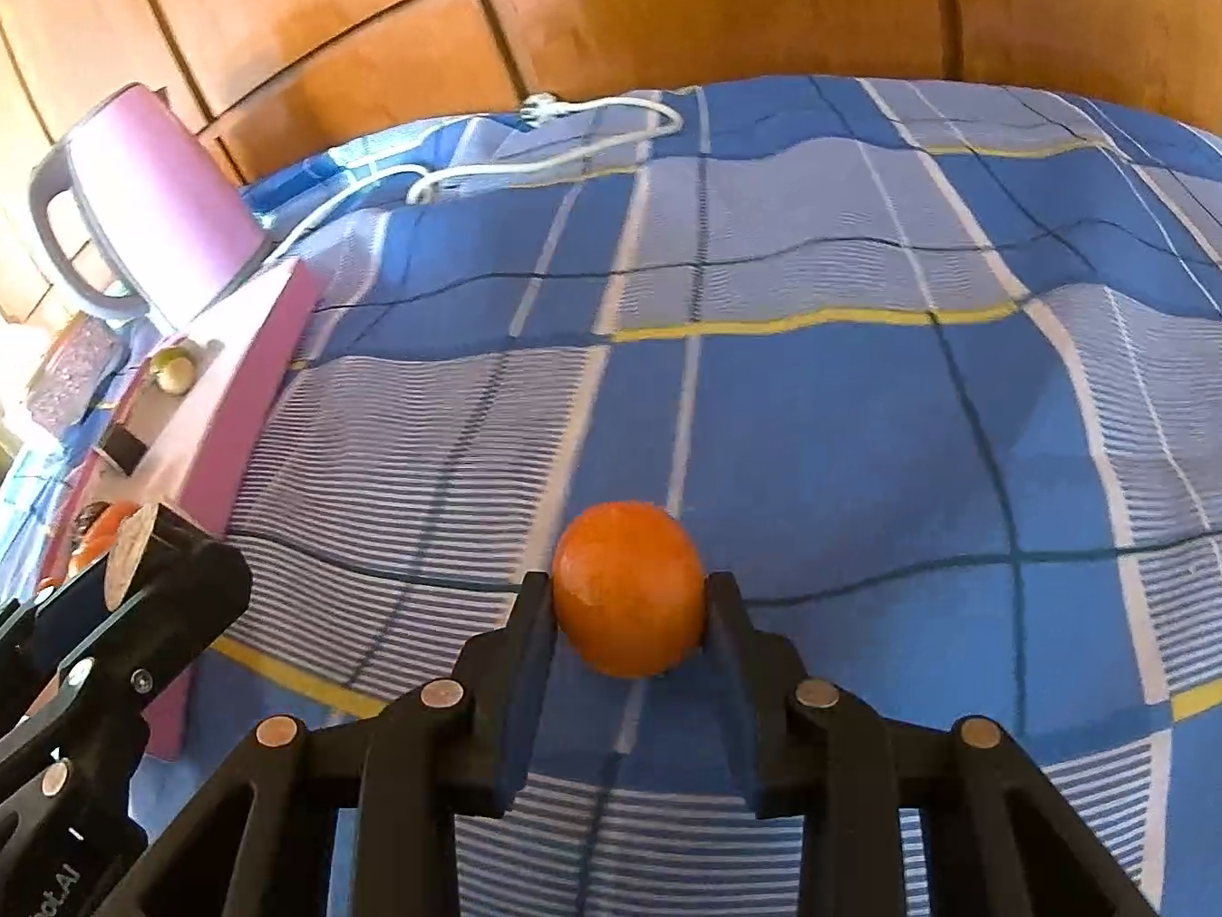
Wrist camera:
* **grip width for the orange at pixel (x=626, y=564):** 3.1 centimetres.
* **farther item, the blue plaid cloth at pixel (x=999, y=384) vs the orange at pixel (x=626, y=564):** The blue plaid cloth.
